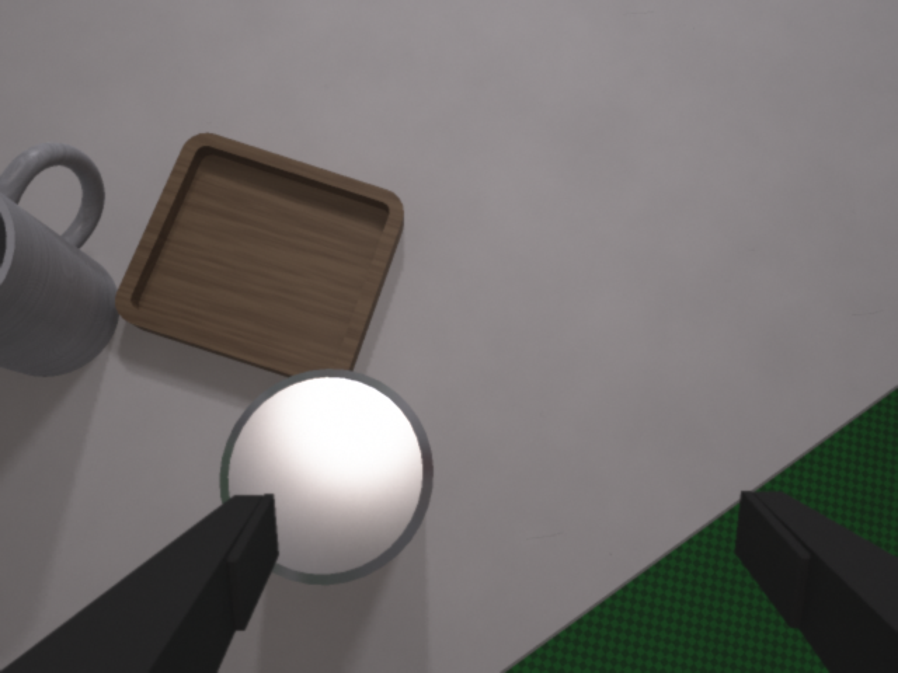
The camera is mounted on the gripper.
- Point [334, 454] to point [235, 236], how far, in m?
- about 0.17 m
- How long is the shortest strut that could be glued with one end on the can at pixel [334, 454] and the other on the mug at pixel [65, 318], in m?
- about 0.11 m
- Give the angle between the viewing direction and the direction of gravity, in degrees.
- about 13°
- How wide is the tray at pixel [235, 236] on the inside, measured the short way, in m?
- about 0.09 m
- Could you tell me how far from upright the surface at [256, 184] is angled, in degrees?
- about 90°
